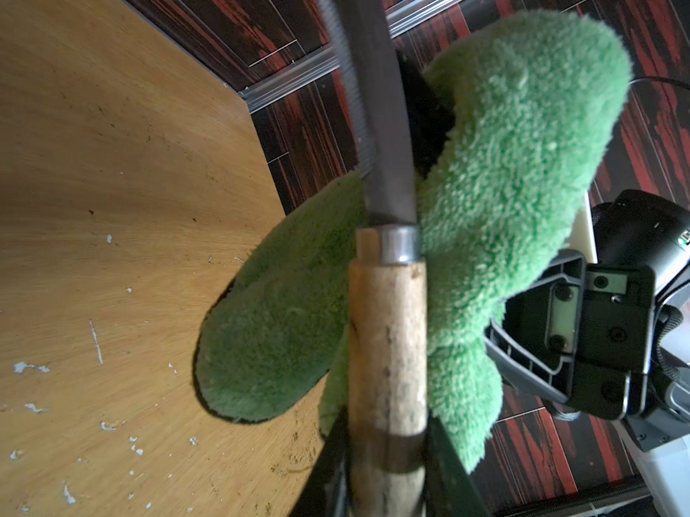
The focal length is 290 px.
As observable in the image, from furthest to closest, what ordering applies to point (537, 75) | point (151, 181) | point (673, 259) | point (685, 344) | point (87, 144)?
point (685, 344) > point (151, 181) > point (87, 144) > point (673, 259) > point (537, 75)

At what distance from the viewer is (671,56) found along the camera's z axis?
0.459m

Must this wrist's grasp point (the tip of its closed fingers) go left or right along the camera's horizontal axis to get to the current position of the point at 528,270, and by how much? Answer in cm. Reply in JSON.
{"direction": "right", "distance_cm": 3.3}

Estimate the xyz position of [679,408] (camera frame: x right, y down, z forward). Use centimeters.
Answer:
(24.0, 10.1, 17.7)

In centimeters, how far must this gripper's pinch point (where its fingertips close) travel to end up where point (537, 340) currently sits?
8.7

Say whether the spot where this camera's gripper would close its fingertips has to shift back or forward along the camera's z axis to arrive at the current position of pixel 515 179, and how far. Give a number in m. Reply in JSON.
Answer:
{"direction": "back", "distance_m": 0.030}

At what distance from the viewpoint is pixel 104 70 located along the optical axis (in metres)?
0.349

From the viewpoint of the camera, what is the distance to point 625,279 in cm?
12.2

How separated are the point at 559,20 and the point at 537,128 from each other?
0.077 feet

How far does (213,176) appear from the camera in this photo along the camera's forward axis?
1.492ft

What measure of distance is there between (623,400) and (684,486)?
0.214m

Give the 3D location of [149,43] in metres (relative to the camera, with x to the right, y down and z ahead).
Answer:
(-0.258, -0.271, 0.431)

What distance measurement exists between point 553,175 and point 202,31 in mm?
626

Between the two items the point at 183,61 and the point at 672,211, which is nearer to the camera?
the point at 672,211

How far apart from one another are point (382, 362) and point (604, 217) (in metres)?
0.221

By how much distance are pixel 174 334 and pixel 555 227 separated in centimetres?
33.1

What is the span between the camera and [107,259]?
0.277 metres

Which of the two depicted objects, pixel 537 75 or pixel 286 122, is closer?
pixel 537 75

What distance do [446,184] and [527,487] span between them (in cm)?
75.2

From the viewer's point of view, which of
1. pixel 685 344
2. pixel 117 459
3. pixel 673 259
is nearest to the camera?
pixel 673 259

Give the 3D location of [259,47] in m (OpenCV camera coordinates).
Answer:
(-0.155, -0.372, 0.576)

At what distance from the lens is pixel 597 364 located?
11.9cm

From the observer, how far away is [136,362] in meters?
0.265

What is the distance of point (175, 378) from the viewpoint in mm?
291

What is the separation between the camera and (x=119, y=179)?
1.037ft

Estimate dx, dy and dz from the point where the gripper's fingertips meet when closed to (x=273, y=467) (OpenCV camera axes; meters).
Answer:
(-0.095, 0.181, 0.260)

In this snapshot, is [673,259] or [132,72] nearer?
[673,259]
